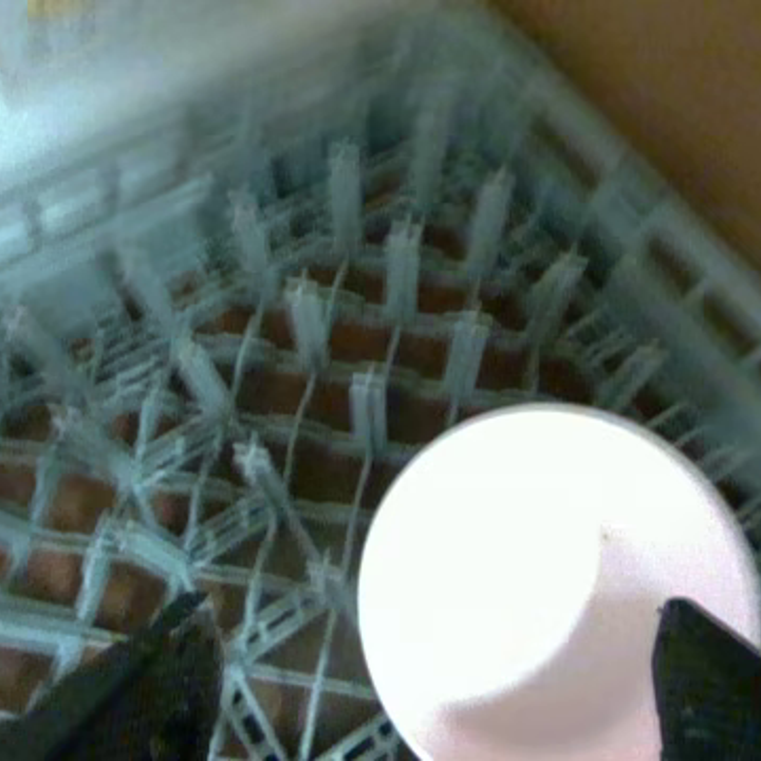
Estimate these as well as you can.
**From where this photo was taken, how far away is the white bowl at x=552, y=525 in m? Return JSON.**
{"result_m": 0.255}

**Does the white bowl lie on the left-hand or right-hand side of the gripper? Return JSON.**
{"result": "right"}

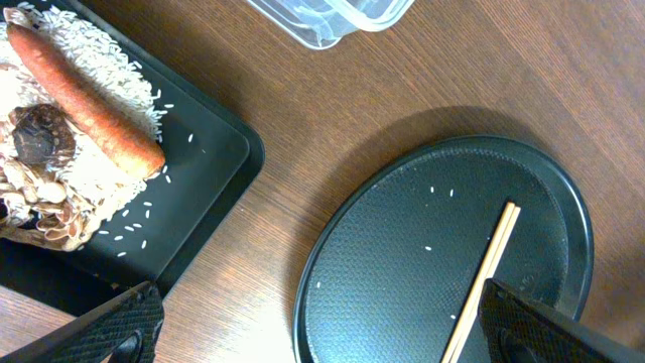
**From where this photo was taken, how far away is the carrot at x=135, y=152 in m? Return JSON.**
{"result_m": 0.228}

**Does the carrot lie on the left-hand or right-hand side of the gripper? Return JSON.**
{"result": "left"}

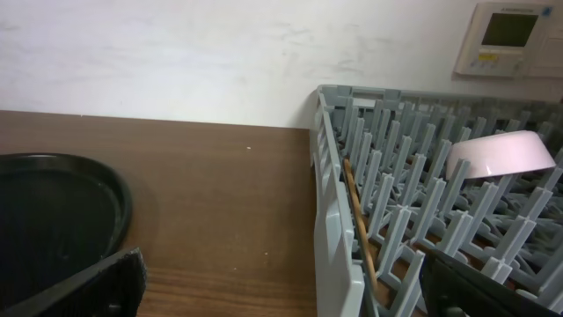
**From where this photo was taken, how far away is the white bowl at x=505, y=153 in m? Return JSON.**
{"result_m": 0.332}

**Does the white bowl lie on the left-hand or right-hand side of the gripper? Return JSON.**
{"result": "right"}

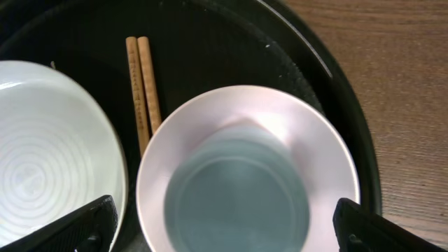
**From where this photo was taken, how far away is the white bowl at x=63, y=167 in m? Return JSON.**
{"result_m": 0.187}

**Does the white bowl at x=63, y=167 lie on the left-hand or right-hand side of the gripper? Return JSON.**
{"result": "left"}

